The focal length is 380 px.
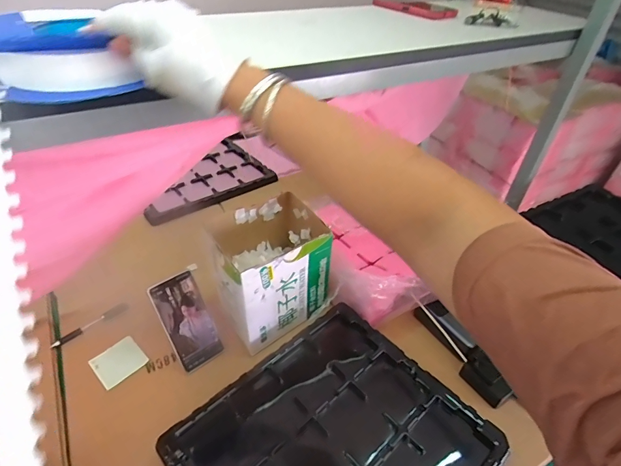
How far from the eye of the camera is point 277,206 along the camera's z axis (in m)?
0.724

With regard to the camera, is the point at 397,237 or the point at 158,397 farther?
the point at 158,397

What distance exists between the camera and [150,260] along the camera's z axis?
811mm

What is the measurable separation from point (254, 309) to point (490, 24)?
2.168 feet

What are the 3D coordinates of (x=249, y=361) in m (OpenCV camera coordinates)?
(-0.114, 0.240, 0.705)

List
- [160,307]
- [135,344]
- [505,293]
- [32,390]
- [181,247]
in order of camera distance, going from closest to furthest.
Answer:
[505,293] → [32,390] → [160,307] → [135,344] → [181,247]

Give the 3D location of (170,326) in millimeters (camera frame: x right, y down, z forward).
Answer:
(-233, 155, 626)

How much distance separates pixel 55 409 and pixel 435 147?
188.9 cm

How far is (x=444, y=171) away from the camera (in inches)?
11.91

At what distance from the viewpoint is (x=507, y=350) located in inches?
9.89

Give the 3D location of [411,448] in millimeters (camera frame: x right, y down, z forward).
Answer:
(143, 303, 531)

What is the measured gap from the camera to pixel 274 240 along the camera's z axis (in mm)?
766

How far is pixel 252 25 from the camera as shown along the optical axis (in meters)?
1.039

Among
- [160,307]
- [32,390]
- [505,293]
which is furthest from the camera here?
[160,307]

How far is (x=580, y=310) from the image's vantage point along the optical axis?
217 millimetres

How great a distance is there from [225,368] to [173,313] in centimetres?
15.0

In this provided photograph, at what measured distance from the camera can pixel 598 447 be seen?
200 millimetres

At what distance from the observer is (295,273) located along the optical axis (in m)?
0.640

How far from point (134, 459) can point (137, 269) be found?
1.206ft

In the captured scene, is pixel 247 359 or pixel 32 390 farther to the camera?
pixel 247 359

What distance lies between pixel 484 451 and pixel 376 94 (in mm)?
591

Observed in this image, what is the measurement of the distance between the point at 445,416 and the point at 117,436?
50.9 centimetres

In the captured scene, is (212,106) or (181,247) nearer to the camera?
(212,106)
